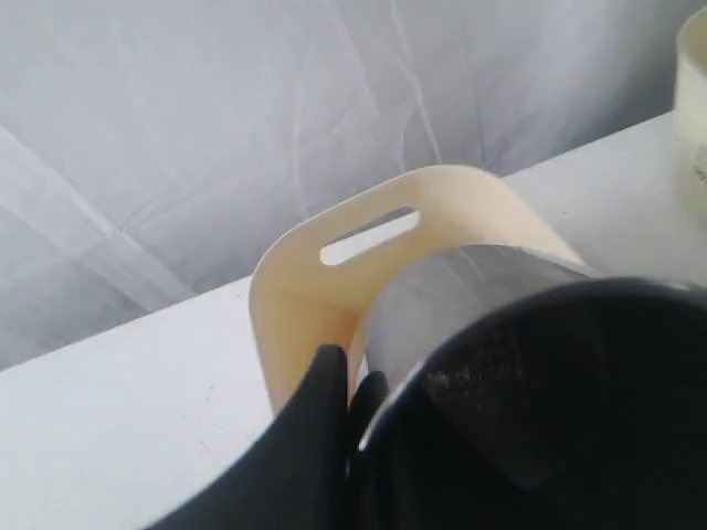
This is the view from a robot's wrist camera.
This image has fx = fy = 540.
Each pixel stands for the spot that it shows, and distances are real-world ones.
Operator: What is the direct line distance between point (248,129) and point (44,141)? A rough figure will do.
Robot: 16cm
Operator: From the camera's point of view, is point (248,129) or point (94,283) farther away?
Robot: point (94,283)
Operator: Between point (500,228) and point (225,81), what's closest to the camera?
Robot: point (500,228)
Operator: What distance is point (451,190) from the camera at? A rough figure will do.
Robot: 36cm
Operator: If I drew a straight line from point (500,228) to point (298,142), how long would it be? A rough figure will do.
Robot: 23cm
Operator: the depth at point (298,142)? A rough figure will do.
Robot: 50cm
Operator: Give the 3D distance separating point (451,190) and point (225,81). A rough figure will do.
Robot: 21cm
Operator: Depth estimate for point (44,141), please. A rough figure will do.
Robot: 44cm
